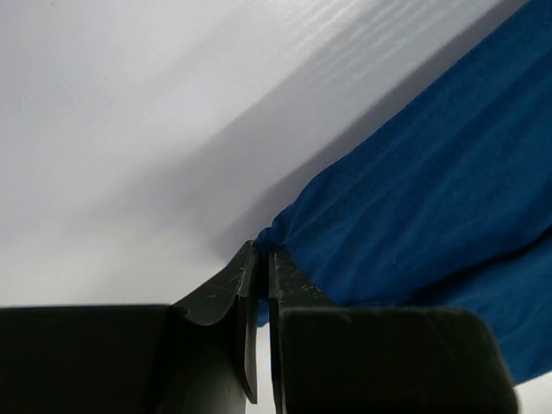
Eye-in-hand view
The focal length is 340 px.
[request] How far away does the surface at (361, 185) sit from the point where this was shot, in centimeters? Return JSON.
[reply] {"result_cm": 15.4}
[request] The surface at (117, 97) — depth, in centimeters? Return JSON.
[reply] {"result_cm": 16.8}
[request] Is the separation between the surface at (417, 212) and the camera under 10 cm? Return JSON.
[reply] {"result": false}
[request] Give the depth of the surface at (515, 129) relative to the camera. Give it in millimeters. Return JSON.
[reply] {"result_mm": 145}
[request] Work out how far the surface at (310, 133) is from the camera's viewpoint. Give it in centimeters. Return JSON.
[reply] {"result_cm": 18.2}
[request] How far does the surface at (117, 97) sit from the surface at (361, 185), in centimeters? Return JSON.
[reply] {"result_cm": 12.8}
